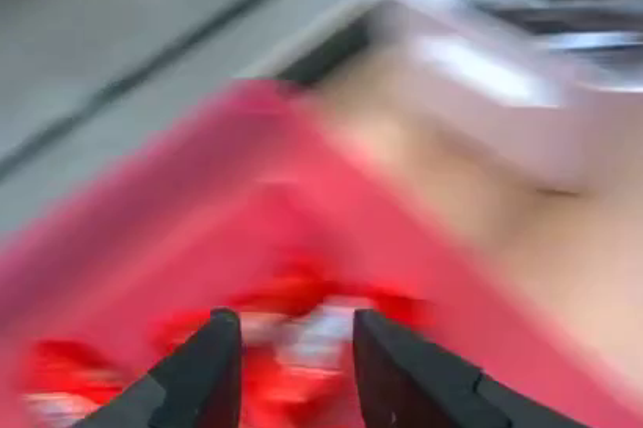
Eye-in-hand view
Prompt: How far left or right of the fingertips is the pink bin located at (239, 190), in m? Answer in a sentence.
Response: Seen from the wrist camera, the pink bin located at (239, 190) is offset from the fingertips by 0.018 metres left.

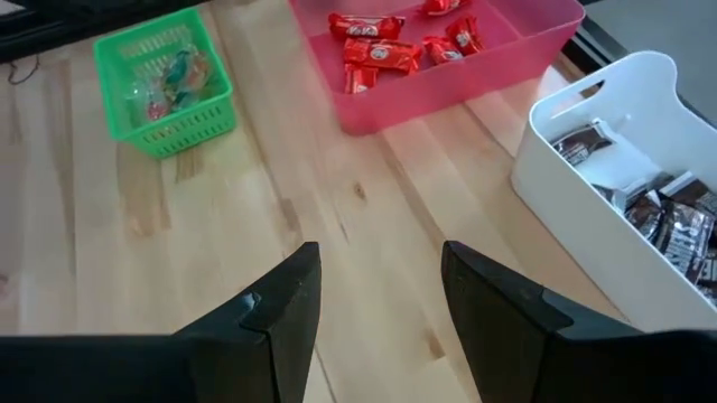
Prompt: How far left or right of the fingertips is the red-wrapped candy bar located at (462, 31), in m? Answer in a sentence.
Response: Seen from the wrist camera, the red-wrapped candy bar located at (462, 31) is offset from the fingertips by 0.105 metres right.

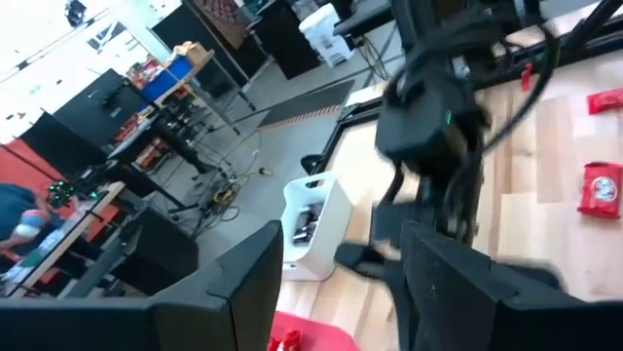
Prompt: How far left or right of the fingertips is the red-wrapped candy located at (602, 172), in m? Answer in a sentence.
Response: Seen from the wrist camera, the red-wrapped candy located at (602, 172) is offset from the fingertips by 0.338 metres right.

